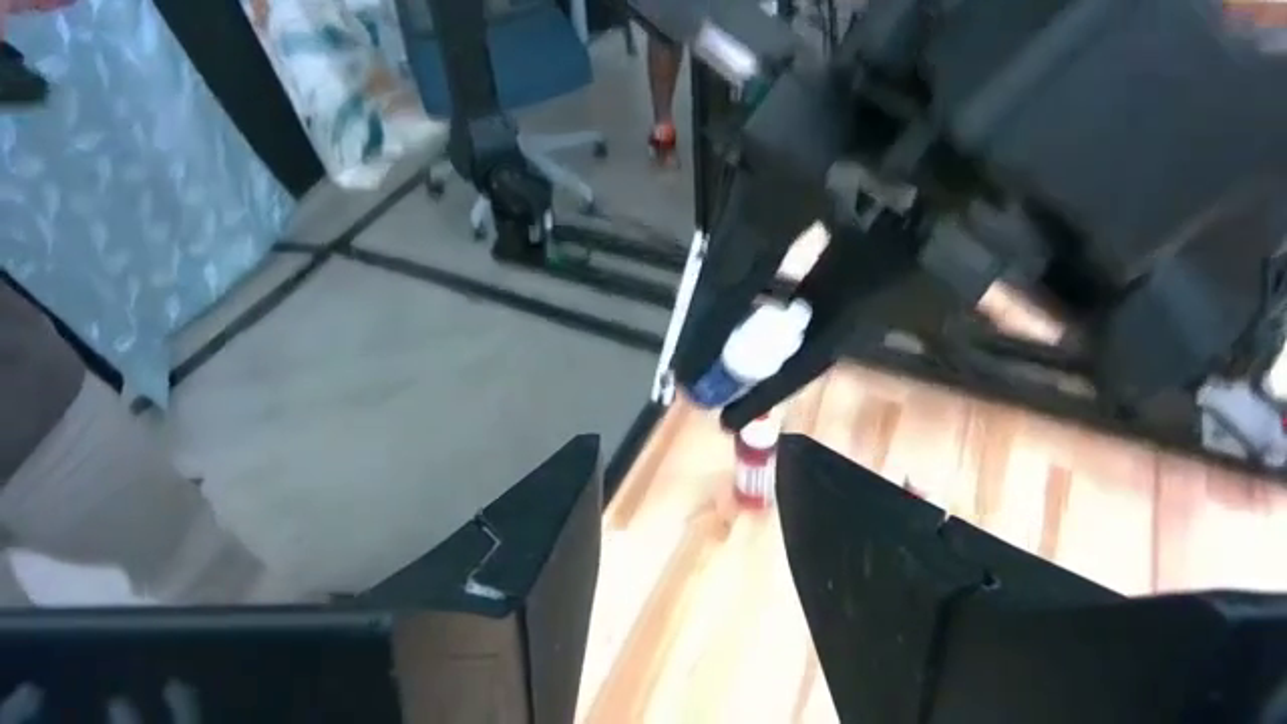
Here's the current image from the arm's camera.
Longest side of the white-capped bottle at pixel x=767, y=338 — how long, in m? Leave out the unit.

0.041

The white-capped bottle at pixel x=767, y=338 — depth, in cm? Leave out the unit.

17.7

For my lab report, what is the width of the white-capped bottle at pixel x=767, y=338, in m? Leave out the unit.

0.016

